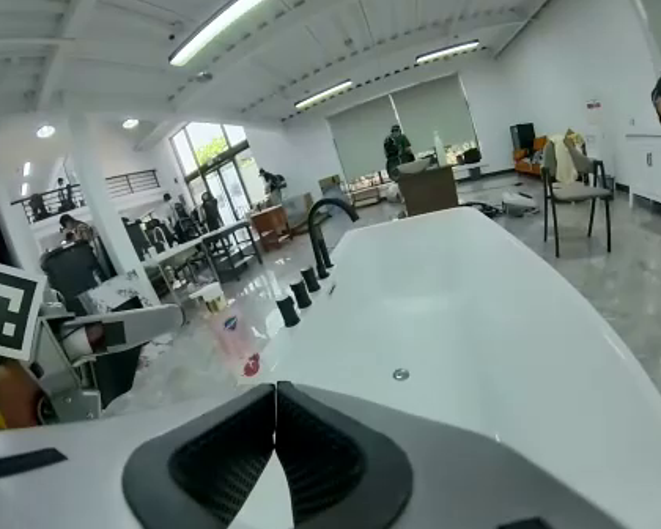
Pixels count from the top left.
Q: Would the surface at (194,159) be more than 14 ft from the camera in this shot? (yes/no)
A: yes
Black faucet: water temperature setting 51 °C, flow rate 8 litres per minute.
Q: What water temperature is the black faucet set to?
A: The black faucet is set to 51 °C.
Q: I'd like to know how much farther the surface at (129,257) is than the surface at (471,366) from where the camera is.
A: Roughly 3.3 ft.
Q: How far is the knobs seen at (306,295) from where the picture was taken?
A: Its depth is about 2.3 ft.
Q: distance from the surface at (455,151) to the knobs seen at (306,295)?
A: I'd say 21.4 ft.
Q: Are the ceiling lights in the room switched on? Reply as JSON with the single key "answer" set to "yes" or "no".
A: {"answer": "yes"}
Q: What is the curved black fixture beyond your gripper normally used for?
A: Dispensing water
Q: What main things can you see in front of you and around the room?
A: I can see a white bathtub-like surface with a black faucet and three black knobs, a chair, desks, people, windows and ceiling lights.
